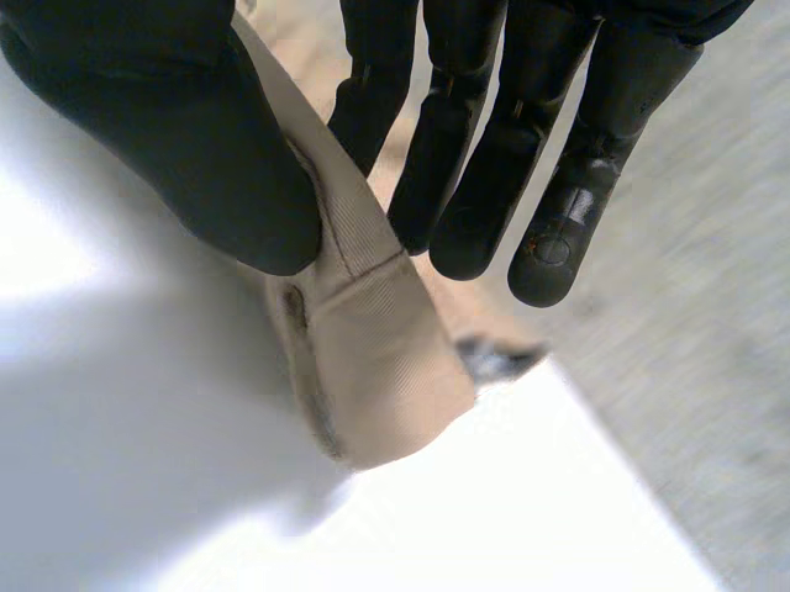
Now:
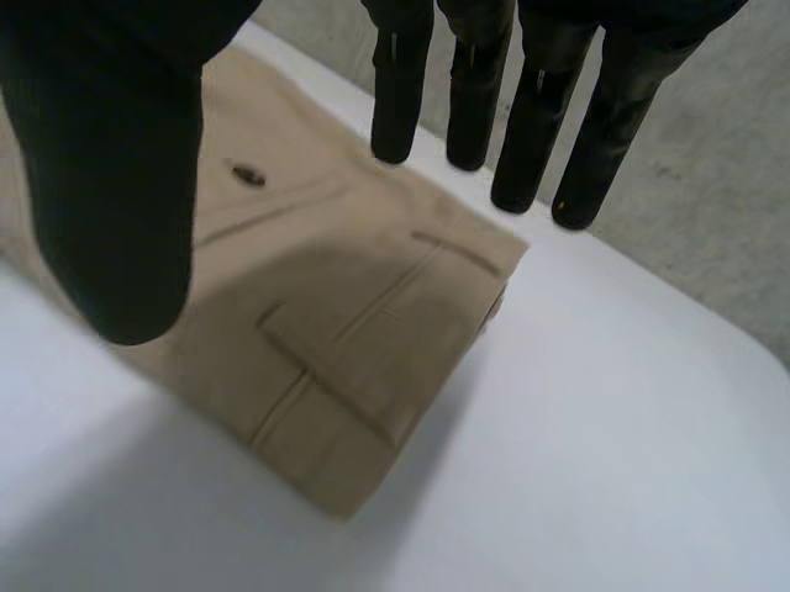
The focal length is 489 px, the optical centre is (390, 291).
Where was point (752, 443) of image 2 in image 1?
out of view
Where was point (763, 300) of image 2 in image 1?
out of view
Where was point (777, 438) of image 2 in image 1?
out of view
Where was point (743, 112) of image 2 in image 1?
out of view
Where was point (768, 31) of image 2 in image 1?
out of view
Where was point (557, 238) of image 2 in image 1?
[609, 488]
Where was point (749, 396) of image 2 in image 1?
out of view
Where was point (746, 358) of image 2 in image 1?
out of view
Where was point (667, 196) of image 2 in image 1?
[756, 486]
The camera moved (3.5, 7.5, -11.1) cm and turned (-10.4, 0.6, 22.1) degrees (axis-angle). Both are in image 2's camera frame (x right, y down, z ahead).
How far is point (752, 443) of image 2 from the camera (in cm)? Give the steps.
Same point in image 1: out of view, so can't triangulate
Depth ≈ 40.1 cm
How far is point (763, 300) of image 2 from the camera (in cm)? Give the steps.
Same point in image 1: out of view, so can't triangulate
Depth ≈ 58.9 cm
